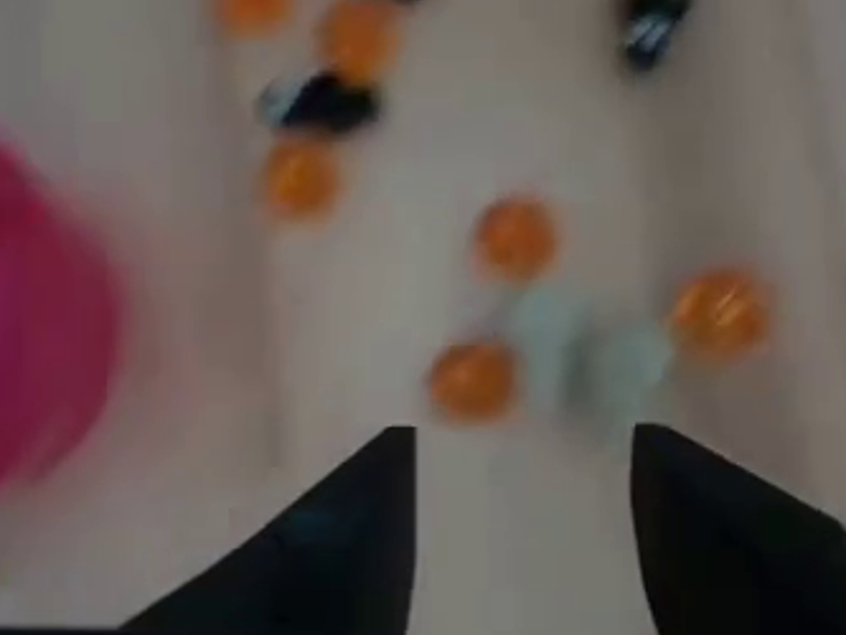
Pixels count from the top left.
the orange Halloween decoration at (722, 306) width ... 1 in
the small orange pumpkin bead at (519, 242) depth ... 9 in
gripper opening for the small orange pumpkin bead at (519, 242) ... 1 in
measured distance the orange Halloween decoration at (722, 306) to the small orange pumpkin bead at (519, 242) ... 2 in
